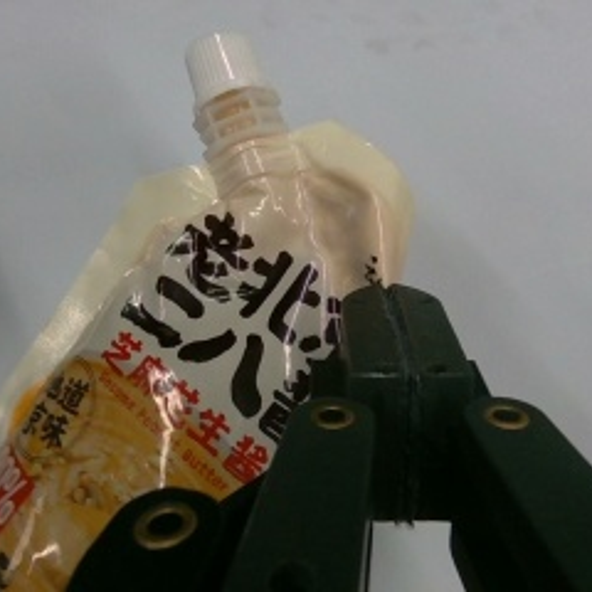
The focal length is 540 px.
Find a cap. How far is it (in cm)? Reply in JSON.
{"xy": [225, 57], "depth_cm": 10.5}
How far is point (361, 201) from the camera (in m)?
0.100
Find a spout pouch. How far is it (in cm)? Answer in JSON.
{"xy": [188, 371], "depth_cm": 9.6}
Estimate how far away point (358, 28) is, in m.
0.266
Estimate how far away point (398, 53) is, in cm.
25.8
